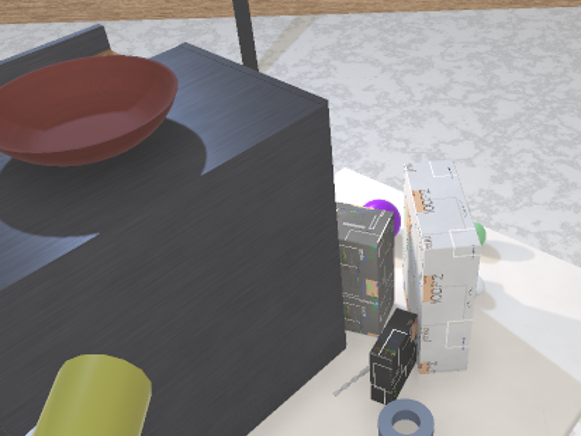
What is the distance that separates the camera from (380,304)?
796 millimetres

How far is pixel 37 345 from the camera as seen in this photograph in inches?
19.02

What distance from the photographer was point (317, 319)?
0.740 m

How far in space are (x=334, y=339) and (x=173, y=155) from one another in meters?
0.340

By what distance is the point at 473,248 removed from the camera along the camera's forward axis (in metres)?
0.644

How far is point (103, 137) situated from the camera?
0.586 m

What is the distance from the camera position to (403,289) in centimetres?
88.9

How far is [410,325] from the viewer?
721 millimetres

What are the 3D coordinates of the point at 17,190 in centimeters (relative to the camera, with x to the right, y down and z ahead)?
(-21.8, -2.1, 53.9)

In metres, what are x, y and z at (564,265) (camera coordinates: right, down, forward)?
(0.390, 0.066, 0.891)

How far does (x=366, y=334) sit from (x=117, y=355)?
14.80 inches

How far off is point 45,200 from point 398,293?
50.9 cm

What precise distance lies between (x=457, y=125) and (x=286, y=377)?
205.2cm

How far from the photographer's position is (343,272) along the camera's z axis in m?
0.774

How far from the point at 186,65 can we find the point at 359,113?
211.3 cm

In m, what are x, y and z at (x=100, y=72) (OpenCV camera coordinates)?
(-0.178, -0.136, 0.635)

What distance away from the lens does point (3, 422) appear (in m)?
0.489
